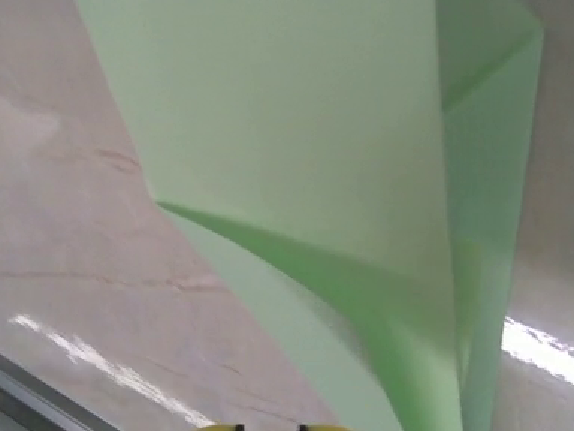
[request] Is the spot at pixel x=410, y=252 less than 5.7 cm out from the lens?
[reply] Nope
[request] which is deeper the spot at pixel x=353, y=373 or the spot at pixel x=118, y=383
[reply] spot at pixel x=118, y=383
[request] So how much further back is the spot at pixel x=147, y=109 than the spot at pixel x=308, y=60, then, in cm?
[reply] 2.3
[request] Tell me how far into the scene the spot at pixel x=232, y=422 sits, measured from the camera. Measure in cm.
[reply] 17.7
